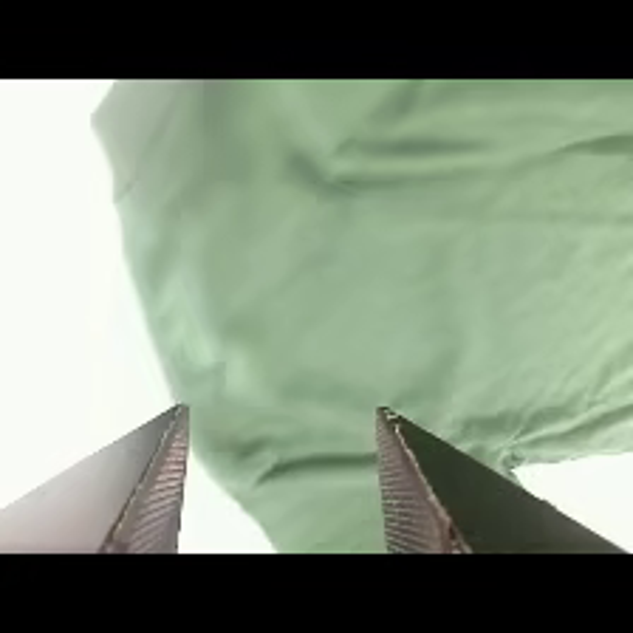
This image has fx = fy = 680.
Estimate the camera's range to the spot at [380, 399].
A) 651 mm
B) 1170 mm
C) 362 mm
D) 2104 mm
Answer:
C
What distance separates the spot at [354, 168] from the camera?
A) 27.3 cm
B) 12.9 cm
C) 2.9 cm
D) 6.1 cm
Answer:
A
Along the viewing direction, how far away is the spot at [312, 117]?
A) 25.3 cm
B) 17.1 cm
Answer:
A
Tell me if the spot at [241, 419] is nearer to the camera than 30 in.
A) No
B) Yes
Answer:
B
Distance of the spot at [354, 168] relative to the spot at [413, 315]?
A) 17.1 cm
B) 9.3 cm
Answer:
B
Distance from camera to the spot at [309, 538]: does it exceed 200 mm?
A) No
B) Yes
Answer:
B
